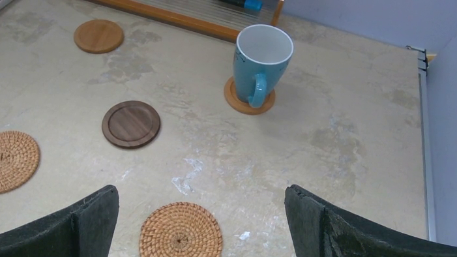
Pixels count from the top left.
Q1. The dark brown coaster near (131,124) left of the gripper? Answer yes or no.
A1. yes

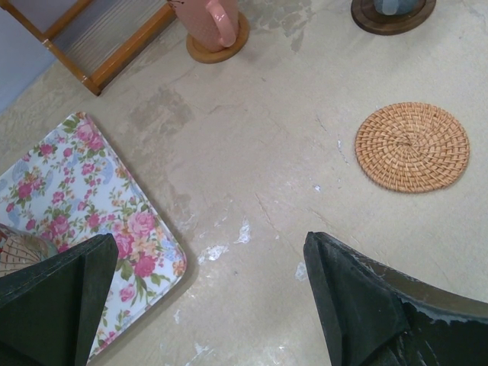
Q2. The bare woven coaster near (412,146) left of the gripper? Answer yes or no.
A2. no

